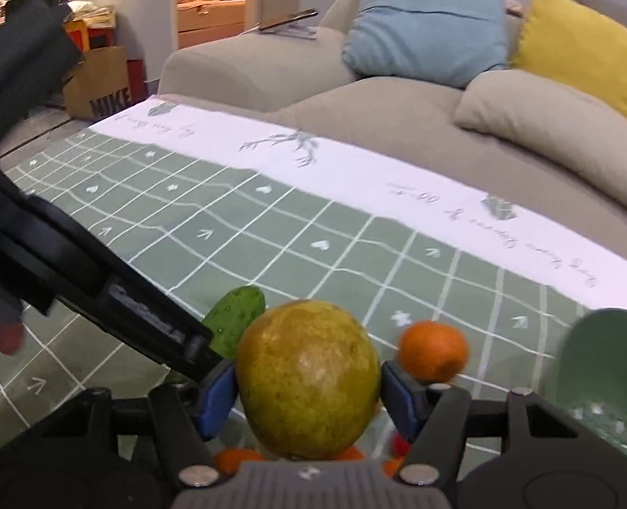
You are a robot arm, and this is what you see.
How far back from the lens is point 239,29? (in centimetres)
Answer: approx. 311.1 cm
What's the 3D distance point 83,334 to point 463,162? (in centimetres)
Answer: approx. 51.3 cm
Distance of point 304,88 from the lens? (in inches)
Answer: approx. 29.0 in
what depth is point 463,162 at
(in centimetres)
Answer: approx. 50.8 cm
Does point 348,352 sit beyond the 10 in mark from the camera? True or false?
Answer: false
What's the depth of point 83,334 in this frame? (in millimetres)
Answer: approx. 236 mm
